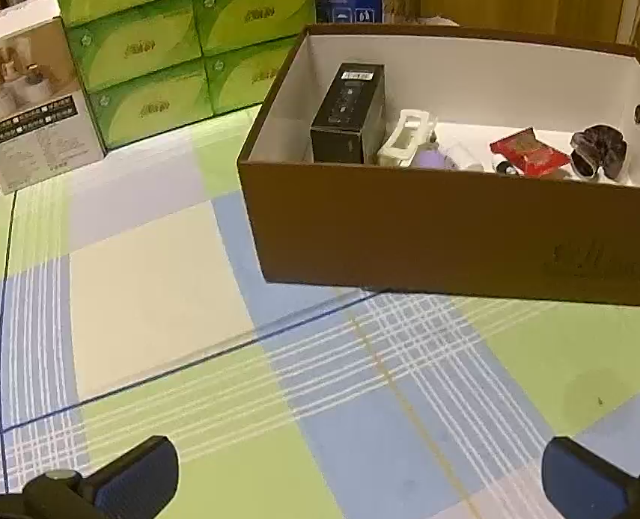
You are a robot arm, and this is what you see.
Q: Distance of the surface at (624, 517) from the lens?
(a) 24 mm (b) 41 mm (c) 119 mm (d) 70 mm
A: d
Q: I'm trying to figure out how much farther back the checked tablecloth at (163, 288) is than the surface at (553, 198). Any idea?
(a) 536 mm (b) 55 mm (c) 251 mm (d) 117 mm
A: d
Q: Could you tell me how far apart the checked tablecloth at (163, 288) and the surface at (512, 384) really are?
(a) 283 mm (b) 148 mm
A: a
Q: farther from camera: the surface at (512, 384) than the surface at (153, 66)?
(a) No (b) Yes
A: a
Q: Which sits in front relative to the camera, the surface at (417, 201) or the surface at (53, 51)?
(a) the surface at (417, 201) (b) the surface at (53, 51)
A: a
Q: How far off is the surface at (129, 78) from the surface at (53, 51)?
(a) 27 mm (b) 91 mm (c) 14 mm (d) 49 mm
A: b
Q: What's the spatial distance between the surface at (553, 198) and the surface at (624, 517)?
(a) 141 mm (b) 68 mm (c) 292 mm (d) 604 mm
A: c
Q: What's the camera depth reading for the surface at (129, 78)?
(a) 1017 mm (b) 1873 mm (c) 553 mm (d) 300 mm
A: c
